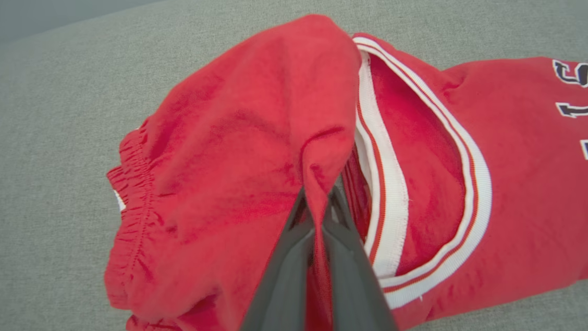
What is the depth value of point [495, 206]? ~5.4 in
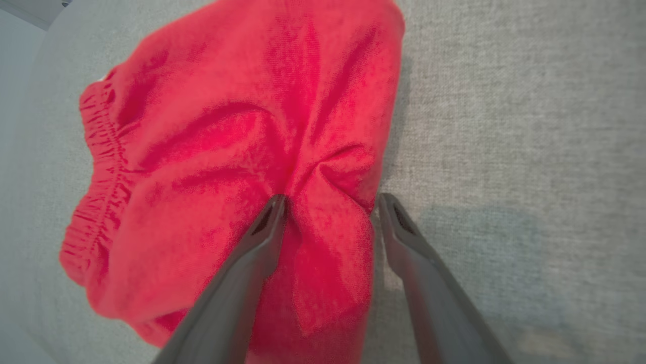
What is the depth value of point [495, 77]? ~3.7 in
